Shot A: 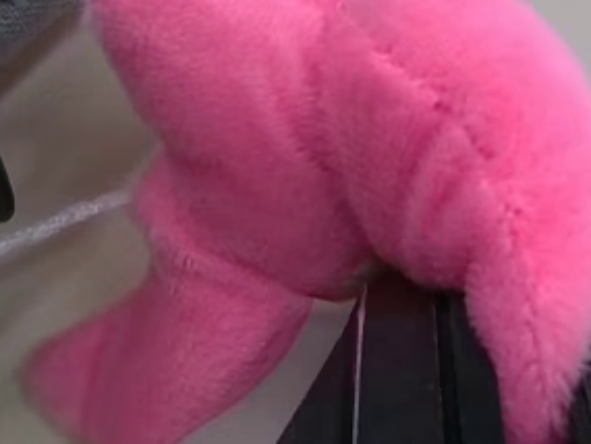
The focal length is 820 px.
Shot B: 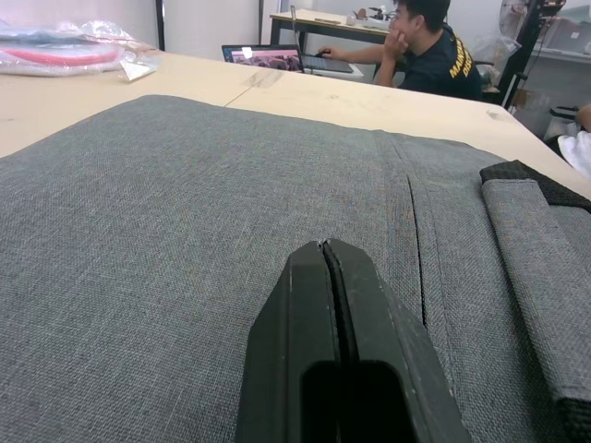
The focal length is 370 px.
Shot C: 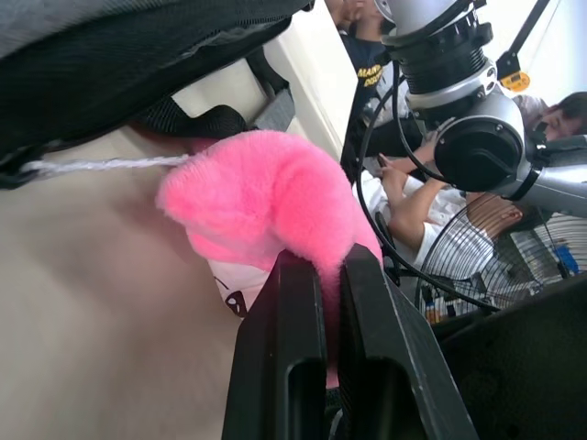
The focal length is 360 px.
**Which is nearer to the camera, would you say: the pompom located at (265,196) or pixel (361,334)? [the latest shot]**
pixel (361,334)

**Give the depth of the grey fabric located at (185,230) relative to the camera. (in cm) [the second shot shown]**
13.0

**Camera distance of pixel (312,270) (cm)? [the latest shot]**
7.3

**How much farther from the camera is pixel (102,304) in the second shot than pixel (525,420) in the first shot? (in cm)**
3.9

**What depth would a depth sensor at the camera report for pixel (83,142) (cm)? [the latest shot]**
10.7

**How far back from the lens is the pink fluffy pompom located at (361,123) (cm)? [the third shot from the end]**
7.4

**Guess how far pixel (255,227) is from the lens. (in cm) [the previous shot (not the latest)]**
13.4

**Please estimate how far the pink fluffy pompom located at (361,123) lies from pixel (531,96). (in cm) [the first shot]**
1.6

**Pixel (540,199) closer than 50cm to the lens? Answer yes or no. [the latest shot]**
yes

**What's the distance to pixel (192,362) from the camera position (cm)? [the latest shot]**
11.1

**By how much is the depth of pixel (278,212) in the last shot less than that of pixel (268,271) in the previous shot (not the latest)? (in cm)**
3.4

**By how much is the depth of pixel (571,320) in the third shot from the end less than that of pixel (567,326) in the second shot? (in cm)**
2.7

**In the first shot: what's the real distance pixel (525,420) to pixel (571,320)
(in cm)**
0.8

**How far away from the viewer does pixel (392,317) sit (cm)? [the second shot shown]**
6.4

